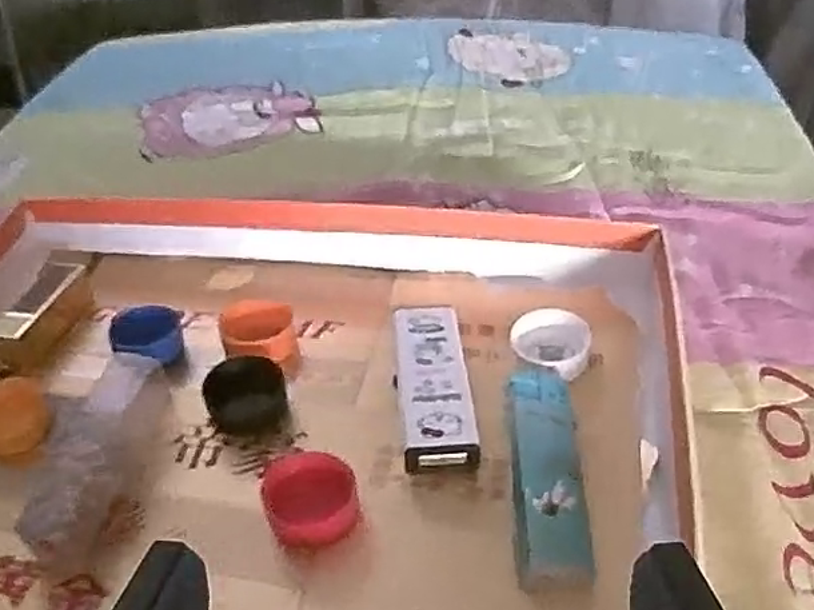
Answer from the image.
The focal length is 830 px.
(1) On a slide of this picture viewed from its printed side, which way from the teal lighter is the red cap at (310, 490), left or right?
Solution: Left
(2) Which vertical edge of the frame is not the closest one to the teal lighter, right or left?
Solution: Left
